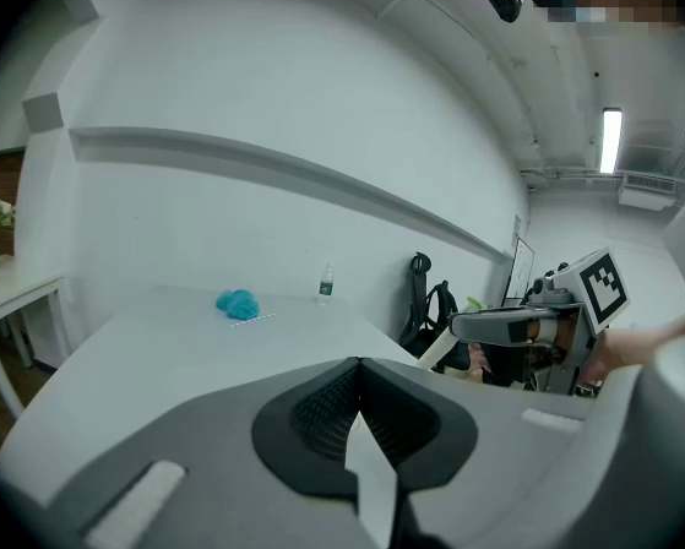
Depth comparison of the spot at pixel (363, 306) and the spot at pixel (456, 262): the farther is the spot at pixel (456, 262).
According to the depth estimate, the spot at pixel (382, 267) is 1.36 meters from the camera.
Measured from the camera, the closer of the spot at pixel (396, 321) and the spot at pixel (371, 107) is the spot at pixel (371, 107).
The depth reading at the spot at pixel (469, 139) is 1.36 meters.
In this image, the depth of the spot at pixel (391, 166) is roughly 1.06 meters.
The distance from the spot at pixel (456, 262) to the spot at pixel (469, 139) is 1.32 meters.
